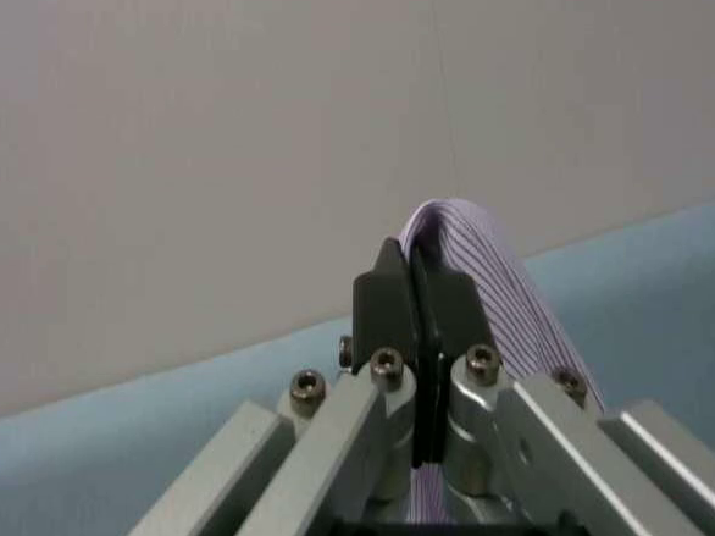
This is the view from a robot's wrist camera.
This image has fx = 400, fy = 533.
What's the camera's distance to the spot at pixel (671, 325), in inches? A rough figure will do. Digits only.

19

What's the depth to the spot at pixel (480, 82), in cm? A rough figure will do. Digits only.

50

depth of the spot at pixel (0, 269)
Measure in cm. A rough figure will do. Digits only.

53

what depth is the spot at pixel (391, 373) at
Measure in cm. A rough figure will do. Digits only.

9

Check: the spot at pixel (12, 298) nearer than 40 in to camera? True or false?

True.

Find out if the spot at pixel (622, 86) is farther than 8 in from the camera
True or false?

True.

